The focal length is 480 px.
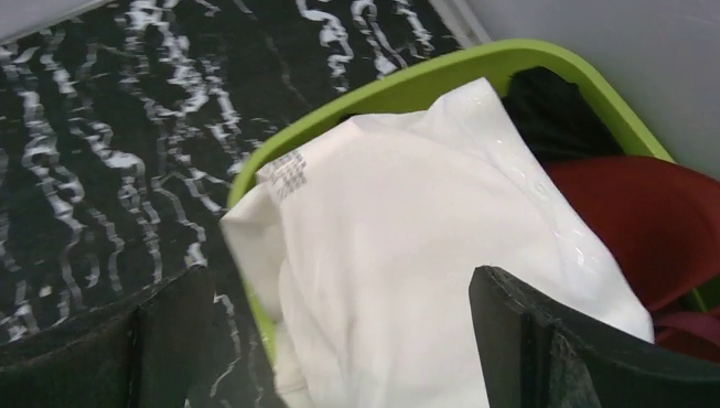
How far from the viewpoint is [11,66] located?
0.454m

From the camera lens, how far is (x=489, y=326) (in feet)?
0.422

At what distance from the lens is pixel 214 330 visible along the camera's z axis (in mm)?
360

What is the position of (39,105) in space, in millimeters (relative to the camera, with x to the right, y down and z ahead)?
(-292, -90, 438)

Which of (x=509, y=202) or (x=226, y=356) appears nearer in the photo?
(x=509, y=202)

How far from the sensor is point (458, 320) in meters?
0.219

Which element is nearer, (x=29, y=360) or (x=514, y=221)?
(x=29, y=360)

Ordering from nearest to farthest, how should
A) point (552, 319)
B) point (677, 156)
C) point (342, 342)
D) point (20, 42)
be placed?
point (552, 319), point (342, 342), point (677, 156), point (20, 42)

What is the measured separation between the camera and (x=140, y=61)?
0.449 metres

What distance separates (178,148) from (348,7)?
0.678 feet

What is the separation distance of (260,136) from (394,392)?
26.7 cm

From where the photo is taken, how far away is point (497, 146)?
0.783 feet

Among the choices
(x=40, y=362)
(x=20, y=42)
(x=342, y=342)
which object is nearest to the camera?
(x=40, y=362)

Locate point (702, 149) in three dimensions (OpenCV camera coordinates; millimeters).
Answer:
(218, -35, 298)

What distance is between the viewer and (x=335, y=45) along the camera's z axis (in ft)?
1.460

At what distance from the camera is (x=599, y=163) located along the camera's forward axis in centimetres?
29.8

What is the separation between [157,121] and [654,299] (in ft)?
1.305

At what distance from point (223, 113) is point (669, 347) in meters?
0.368

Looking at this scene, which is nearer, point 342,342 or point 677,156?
point 342,342

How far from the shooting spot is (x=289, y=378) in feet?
0.863

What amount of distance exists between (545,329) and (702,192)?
218mm

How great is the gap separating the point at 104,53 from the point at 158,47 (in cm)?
5.2

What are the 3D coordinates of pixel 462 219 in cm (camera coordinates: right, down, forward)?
(4.9, 0.8, 22.9)
